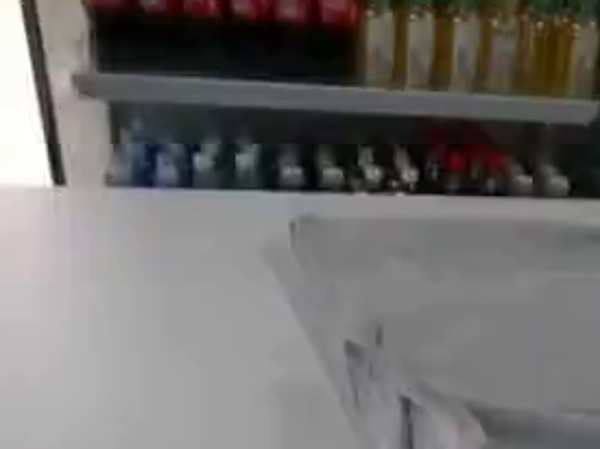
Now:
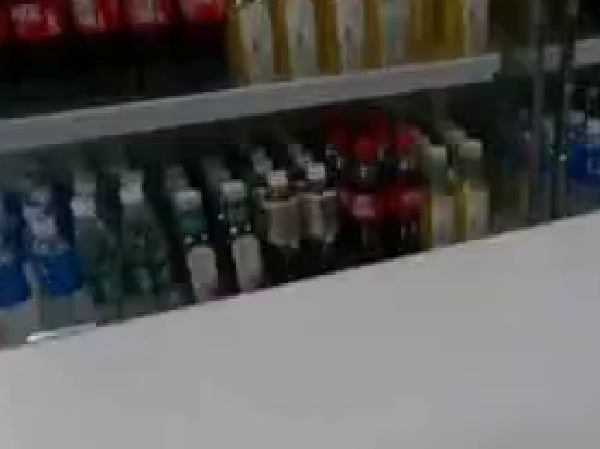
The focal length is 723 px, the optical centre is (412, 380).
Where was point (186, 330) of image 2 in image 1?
[188, 201]
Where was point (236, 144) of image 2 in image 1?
[352, 143]
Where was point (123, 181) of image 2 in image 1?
[243, 148]
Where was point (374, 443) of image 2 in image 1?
[271, 283]
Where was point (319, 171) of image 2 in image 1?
[413, 174]
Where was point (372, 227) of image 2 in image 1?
hidden
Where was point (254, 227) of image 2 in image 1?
hidden
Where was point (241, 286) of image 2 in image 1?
hidden
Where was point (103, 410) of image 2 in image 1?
[101, 229]
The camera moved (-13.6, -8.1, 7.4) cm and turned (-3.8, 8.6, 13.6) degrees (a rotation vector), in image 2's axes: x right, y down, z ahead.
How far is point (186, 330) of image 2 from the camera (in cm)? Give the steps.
In image 1: (188, 201)
Lens distortion: small
Corrected for the turn = (188, 201) rotated by (3.8, -8.6, -13.6) degrees = (12, 212)
Disparity in x = 12 − 186 = -174 px
Pixels from centre = 12 − 412 = -400 px
Depth = (focal length × move right − pixels from centre × move ahead) / disparity = (723 × (-13.6) − (-400) × 7.4) / (-174) = (-9832.8 − (-2960)) / (-174) = -6872.8 / (-174) = 39.5 cm
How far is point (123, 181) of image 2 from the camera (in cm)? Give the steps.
In image 1: (243, 148)
Lens distortion: small
Corrected for the turn = (243, 148) rotated by (3.8, -8.6, -13.6) degrees = (58, 144)
Disparity in x = 58 − 123 = -65 px
Pixels from centre = 58 − 412 = -354 px
Depth = (focal length × move right − pixels from centre × move ahead) / disparity = (723 × (-13.6) − (-354) × 7.4) / (-65) = (-9832.8 − (-2619.6)) / (-65) = -7213.2 / (-65) = 111.0 cm
